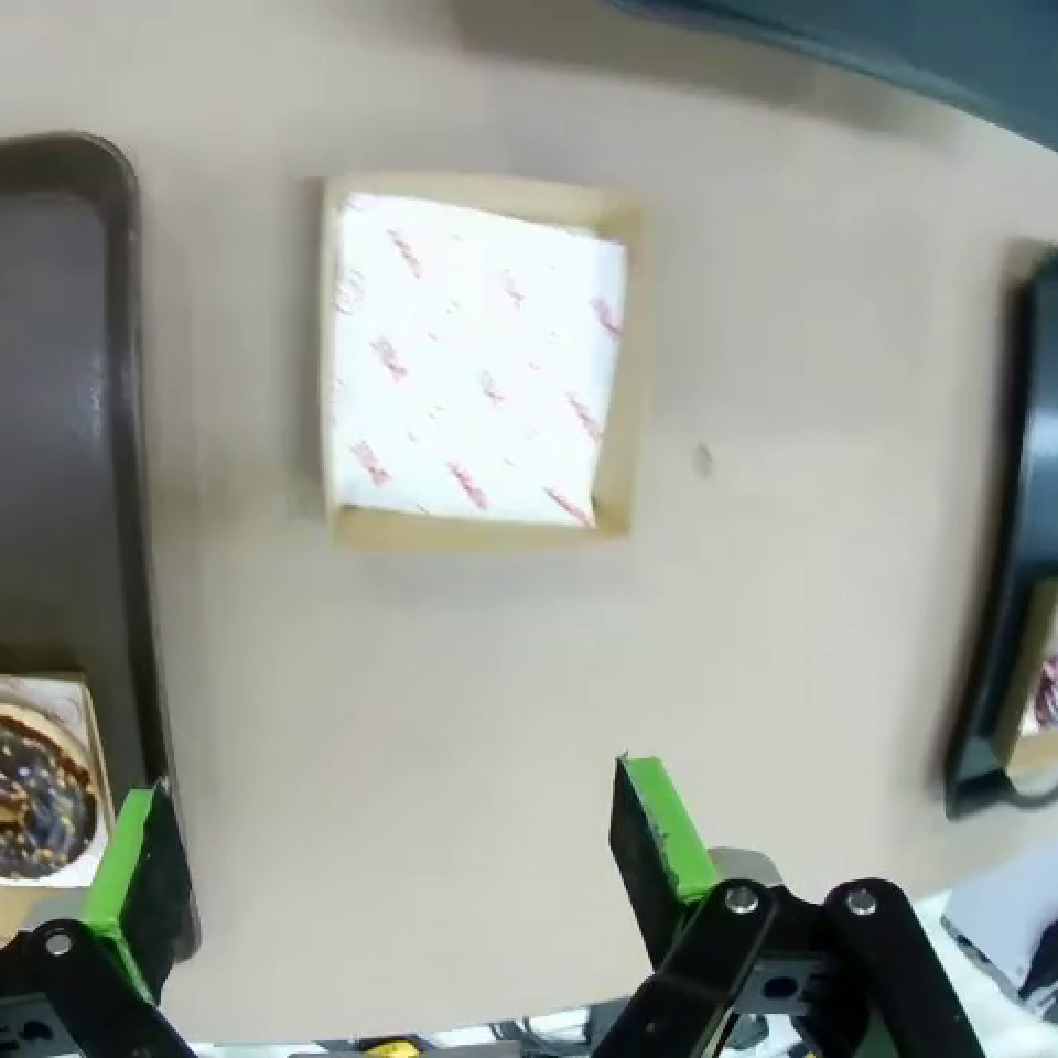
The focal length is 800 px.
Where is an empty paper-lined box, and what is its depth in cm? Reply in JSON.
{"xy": [477, 360], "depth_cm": 33.2}
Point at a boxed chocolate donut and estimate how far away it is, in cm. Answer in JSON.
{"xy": [1, 785], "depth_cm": 30.3}
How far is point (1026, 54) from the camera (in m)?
0.215
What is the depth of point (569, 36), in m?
0.301
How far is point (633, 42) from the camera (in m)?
0.306
